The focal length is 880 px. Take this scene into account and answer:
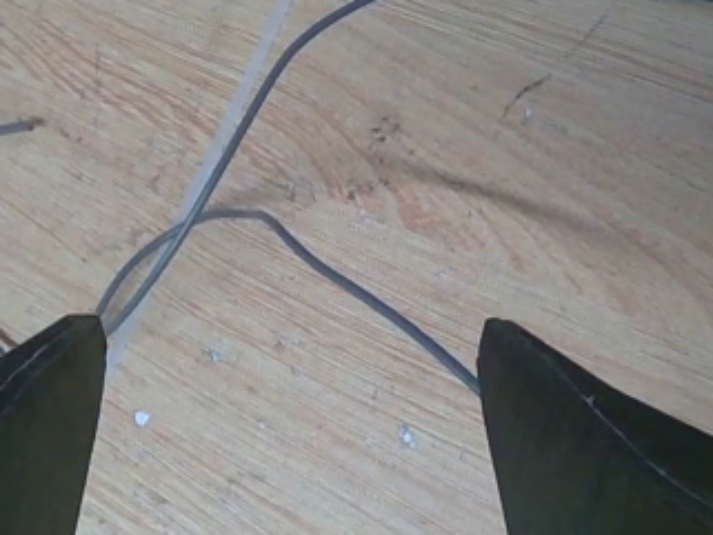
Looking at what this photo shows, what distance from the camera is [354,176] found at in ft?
0.880

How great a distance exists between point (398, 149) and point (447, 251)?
3.5 centimetres

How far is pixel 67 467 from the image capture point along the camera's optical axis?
128mm

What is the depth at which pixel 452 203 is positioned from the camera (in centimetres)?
25.6

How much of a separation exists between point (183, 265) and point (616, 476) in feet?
0.719

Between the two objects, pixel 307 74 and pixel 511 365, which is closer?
pixel 511 365

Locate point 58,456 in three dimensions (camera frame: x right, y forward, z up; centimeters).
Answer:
(-4.3, 12.4, -2.7)

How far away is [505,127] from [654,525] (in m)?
0.186

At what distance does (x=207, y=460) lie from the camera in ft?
0.916

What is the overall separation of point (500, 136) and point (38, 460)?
0.173 m

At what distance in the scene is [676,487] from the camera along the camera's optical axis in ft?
0.260

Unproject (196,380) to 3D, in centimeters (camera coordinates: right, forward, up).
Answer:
(-5.2, 28.3, -3.7)

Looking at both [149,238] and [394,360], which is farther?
[149,238]

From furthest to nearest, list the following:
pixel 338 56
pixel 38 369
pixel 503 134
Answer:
pixel 338 56
pixel 503 134
pixel 38 369

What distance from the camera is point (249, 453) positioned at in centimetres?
27.4

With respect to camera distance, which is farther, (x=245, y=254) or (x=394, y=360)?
(x=245, y=254)

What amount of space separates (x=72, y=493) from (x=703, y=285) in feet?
0.551

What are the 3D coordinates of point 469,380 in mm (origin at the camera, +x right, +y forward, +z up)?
(32, 250, -32)

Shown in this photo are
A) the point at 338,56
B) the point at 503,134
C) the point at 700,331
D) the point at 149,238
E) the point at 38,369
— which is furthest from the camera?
the point at 149,238

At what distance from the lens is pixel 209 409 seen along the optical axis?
28.0 cm

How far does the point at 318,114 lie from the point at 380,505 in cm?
12.0

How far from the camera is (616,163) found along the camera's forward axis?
0.787ft

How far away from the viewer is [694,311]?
23.0 cm
